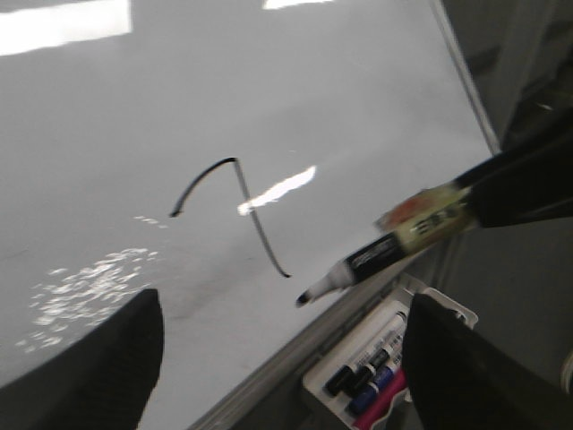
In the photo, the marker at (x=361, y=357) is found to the right of the gripper.
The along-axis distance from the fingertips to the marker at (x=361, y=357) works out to 310 millimetres.
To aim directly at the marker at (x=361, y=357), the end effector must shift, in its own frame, down.
